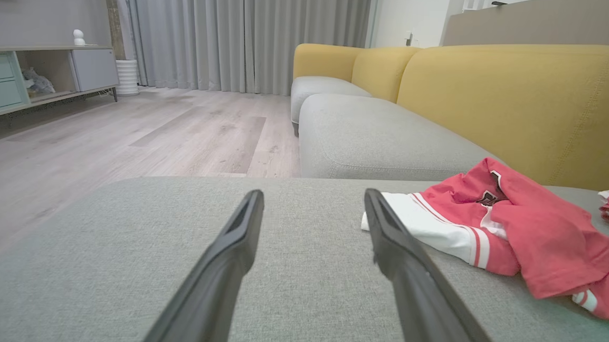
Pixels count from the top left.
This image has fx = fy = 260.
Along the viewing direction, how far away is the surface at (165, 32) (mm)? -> Looks like 3241 mm.
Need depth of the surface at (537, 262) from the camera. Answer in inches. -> Close to 9 in.
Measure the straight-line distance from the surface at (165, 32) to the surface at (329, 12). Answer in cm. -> I'd say 206 cm.
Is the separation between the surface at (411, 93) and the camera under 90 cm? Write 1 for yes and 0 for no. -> 0
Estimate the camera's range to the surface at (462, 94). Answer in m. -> 1.00 m.
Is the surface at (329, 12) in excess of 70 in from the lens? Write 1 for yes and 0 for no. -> 1
